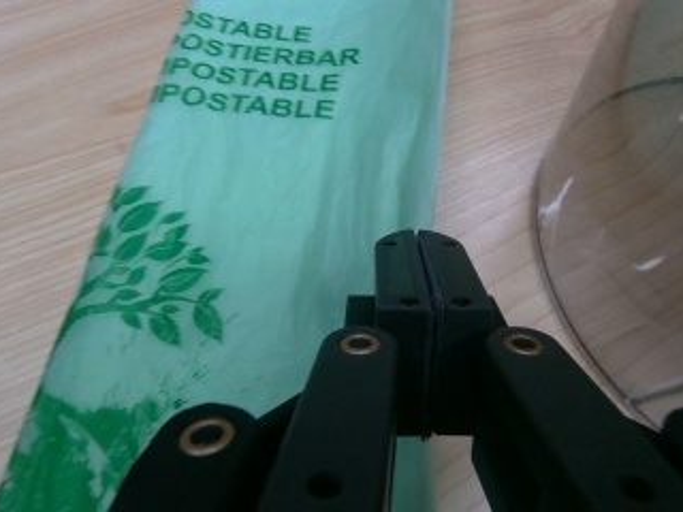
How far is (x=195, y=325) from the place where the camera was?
0.13m

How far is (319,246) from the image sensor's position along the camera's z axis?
136 millimetres

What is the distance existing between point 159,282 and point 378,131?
0.08 meters

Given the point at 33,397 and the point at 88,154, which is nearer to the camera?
the point at 33,397

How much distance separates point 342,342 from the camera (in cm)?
7.5

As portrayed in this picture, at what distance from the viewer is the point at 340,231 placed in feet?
0.45

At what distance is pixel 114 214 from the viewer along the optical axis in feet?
0.47

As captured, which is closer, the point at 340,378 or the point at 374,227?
the point at 340,378

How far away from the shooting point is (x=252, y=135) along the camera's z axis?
0.15m

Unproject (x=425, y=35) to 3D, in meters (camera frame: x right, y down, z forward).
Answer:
(0.033, -0.085, 0.176)

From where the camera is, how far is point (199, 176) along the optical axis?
14.8cm

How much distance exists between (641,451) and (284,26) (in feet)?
0.59

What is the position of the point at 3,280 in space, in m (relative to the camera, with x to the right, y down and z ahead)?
(-0.094, 0.007, 0.134)

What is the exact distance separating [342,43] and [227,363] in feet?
0.41

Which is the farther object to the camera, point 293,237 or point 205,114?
point 205,114

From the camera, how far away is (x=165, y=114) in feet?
0.53

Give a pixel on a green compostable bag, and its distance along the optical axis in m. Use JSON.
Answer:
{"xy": [272, 214], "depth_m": 0.141}

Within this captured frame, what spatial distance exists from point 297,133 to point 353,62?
3.8 centimetres
